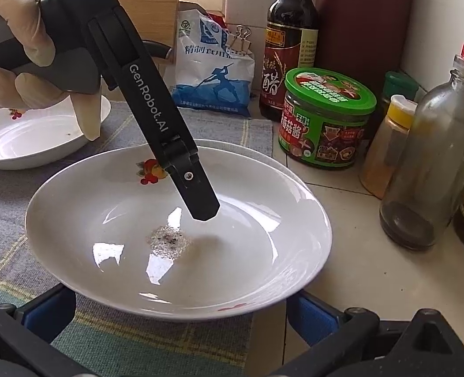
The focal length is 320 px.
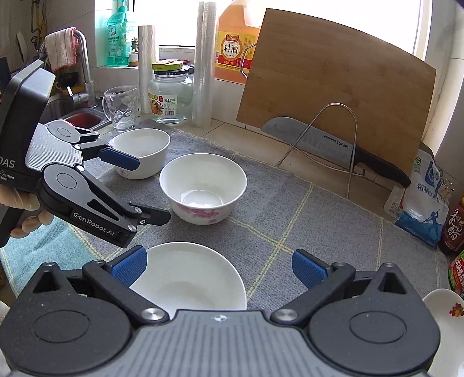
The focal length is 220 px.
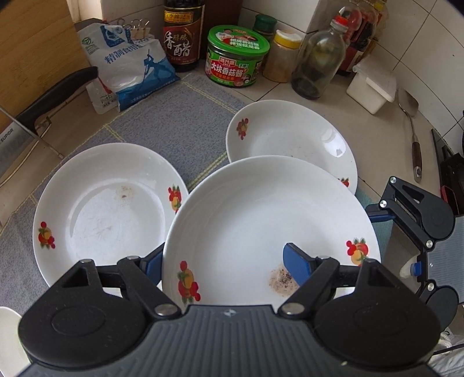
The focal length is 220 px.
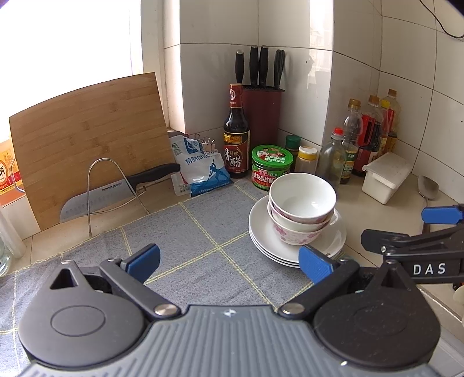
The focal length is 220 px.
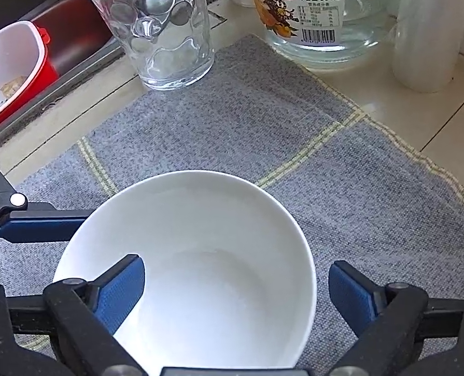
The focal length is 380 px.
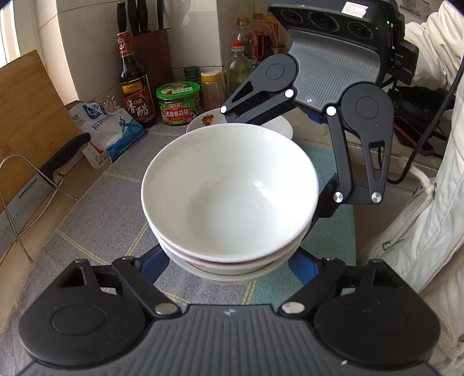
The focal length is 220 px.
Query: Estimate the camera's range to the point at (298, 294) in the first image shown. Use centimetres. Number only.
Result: 12.0
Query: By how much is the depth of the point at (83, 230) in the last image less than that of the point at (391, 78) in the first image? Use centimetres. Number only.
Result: 4.5
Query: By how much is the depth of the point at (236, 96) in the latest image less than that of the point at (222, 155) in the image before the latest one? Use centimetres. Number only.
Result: 5.2
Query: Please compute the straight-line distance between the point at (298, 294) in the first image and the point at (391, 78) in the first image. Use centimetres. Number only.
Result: 29.8
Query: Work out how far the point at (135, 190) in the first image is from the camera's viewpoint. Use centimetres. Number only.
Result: 19.4
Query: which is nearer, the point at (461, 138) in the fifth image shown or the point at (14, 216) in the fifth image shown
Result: point at (14, 216) in the fifth image shown
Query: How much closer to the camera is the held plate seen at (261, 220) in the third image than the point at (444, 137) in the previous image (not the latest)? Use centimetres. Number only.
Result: 5.4
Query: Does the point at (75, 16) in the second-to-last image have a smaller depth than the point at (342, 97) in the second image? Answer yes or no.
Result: no
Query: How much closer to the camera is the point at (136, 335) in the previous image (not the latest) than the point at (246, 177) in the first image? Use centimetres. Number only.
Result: 5.9
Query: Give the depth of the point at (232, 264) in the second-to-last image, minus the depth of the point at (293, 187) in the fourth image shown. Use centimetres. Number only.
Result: -21.2
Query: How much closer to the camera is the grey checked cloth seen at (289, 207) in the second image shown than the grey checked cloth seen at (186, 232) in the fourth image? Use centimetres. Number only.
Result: 7.6
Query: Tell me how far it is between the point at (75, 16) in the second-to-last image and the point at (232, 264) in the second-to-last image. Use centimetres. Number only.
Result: 44.5
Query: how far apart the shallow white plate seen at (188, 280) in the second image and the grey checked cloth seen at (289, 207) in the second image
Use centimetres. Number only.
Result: 19.2
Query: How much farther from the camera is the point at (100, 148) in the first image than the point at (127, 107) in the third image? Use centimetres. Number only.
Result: 5.1
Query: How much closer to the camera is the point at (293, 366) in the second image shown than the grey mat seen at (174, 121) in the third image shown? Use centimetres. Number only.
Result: 25.2
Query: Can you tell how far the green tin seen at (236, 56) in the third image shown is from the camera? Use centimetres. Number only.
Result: 28.1
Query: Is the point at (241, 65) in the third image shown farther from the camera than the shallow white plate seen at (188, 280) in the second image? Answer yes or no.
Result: yes
